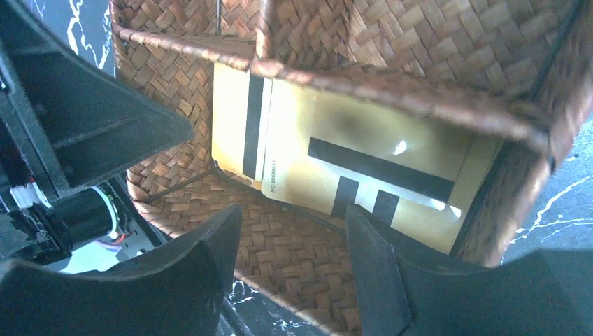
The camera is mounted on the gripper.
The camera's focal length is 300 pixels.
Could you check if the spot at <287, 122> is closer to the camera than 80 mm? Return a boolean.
false
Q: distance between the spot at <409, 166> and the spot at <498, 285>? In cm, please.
Approximately 13.3 cm.
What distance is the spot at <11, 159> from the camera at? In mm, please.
Its depth is about 124 mm.
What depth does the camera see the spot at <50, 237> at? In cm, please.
The depth is 28.4 cm.
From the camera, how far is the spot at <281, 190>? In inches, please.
Its depth is about 8.5 in.
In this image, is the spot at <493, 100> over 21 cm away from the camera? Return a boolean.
false
